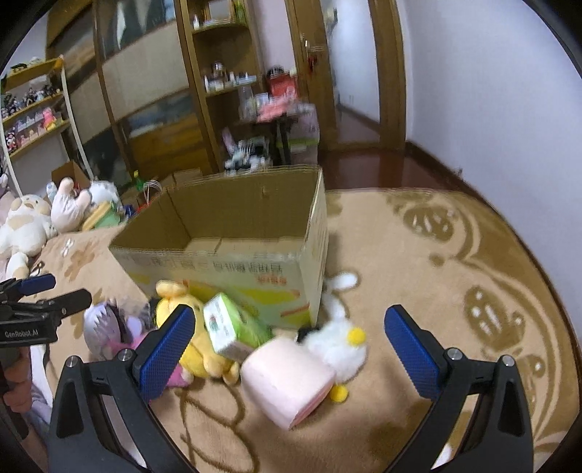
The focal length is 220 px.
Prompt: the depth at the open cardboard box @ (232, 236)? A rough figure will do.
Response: 0.35 metres

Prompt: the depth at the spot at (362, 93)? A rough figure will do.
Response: 1.54 metres

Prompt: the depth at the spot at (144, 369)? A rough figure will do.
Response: 0.06 metres

